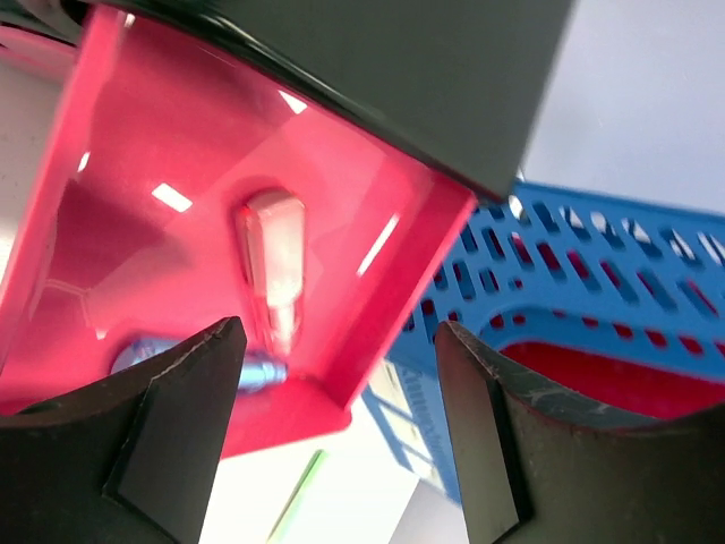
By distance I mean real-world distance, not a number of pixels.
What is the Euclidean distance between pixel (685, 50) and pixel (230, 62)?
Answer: About 0.426 m.
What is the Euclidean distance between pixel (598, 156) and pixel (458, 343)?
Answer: About 0.528 m.
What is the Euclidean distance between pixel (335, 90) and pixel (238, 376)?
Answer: About 0.093 m.
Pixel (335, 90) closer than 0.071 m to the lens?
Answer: No.
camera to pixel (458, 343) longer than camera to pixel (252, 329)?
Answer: No.
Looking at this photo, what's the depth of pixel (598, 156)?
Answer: About 0.539 m.
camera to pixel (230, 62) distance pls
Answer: About 0.131 m.
